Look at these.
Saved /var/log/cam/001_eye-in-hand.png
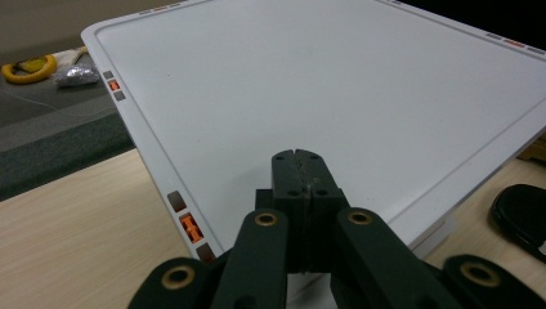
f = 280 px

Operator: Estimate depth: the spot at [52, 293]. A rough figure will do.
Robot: Approximately 246 mm
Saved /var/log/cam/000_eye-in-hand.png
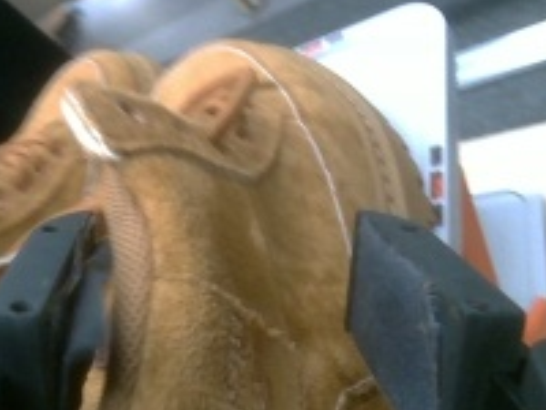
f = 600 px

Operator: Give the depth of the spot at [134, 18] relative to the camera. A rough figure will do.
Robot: Approximately 2375 mm
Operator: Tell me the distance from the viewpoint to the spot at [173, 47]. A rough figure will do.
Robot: Approximately 2075 mm
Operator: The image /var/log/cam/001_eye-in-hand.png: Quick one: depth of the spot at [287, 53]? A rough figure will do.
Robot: Approximately 187 mm
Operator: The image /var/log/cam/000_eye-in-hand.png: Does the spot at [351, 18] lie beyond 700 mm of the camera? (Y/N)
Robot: Y
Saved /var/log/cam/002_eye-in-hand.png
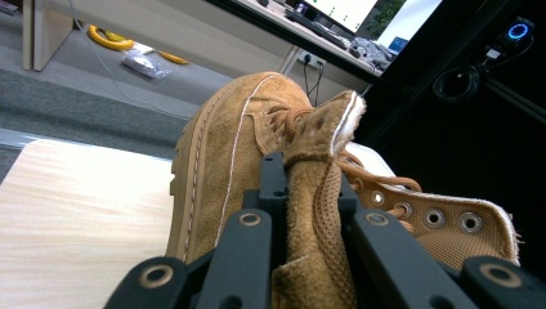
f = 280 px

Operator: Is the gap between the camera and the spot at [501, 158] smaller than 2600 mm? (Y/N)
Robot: Y
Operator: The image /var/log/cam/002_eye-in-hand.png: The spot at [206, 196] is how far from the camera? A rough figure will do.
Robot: Approximately 153 mm
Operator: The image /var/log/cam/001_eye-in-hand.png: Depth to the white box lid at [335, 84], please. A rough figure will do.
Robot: Approximately 162 mm
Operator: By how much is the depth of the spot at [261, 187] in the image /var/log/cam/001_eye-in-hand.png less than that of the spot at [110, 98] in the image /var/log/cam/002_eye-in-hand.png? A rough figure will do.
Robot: 1396 mm
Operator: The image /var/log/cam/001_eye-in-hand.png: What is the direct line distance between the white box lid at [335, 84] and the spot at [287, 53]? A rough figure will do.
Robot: Approximately 45 mm
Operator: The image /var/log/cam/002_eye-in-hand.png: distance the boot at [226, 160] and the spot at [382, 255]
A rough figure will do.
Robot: Approximately 113 mm
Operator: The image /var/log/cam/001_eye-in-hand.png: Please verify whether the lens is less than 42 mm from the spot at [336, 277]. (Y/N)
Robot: N
